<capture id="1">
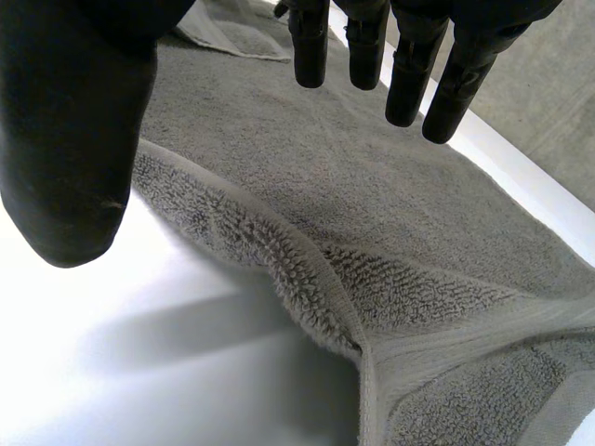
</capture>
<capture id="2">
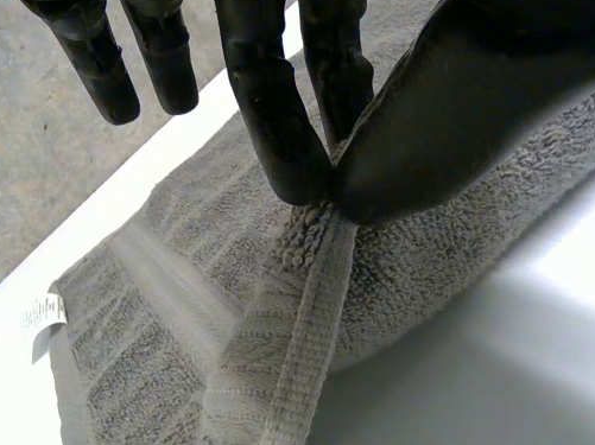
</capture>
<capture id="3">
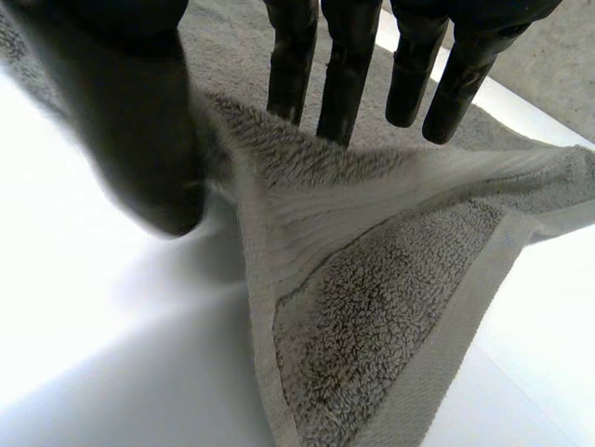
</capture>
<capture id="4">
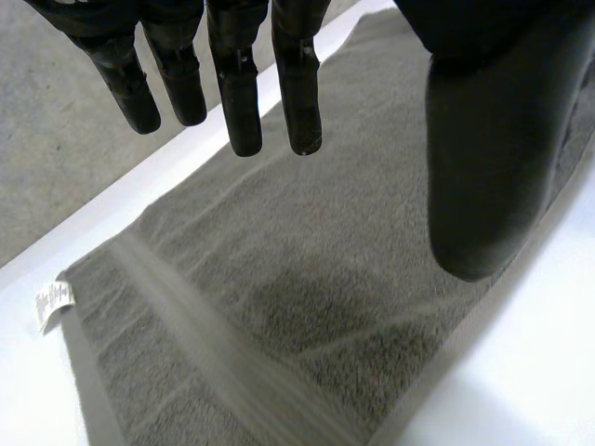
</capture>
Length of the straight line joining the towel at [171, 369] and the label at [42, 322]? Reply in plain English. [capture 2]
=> About 17.4 centimetres.
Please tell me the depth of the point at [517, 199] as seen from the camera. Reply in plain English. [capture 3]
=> About 25.4 centimetres from the camera.
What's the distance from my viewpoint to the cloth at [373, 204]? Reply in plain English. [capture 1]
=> I'd say 28.2 centimetres.
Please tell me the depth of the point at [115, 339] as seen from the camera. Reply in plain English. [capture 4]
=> 28.1 centimetres.
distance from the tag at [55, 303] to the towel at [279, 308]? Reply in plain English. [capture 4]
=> Just about 26.3 centimetres.
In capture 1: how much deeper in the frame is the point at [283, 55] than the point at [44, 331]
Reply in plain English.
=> Close to 28.8 centimetres.
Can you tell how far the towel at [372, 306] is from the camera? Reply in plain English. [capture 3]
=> The towel at [372, 306] sits about 14.5 centimetres away.
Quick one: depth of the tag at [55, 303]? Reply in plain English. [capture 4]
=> Roughly 35.6 centimetres from the viewpoint.
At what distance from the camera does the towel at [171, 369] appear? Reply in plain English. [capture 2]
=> It's roughly 21.8 centimetres from the lens.
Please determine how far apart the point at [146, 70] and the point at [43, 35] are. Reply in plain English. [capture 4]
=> My estimate is 15.8 centimetres.
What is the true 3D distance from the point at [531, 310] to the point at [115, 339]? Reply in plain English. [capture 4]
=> It comes to 27.9 centimetres.
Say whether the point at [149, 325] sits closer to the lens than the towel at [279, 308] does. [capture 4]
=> No
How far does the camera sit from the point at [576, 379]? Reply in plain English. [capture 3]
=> Maybe 16.6 centimetres.
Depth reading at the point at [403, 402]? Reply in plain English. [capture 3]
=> Approximately 12.2 centimetres.
